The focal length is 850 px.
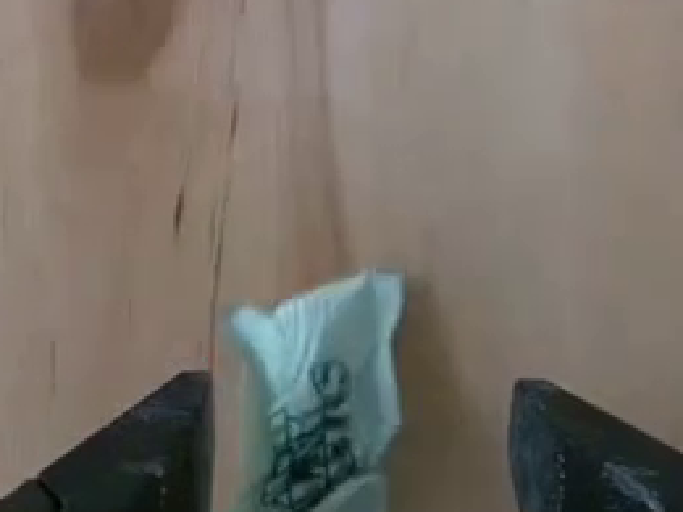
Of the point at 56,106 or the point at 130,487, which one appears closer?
the point at 130,487

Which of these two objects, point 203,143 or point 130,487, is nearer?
point 130,487

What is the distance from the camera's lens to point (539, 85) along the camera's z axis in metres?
0.13

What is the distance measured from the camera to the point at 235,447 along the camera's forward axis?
0.13m

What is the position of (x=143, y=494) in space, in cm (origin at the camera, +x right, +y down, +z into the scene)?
(-1.7, 2.1, 7.3)

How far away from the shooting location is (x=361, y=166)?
0.13 m

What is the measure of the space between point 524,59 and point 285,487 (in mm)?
72

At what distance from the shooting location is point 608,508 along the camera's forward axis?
0.262 ft

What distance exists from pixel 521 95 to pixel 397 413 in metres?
0.05

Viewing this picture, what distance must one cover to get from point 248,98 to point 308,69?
0.01 m

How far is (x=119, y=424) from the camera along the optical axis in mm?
88

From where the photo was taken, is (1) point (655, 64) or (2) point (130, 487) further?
(1) point (655, 64)

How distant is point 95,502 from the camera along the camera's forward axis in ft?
0.23

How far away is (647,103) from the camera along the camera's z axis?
13.0 cm

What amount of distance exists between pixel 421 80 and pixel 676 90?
1.50 inches

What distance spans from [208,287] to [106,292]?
0.02 meters

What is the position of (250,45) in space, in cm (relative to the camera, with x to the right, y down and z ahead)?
(-1.4, -3.2, 13.0)

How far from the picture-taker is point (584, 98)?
130mm

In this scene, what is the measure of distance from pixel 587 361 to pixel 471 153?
1.39 inches

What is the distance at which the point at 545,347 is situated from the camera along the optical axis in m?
0.13

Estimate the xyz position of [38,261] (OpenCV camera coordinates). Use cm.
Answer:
(-4.6, 0.1, 12.7)
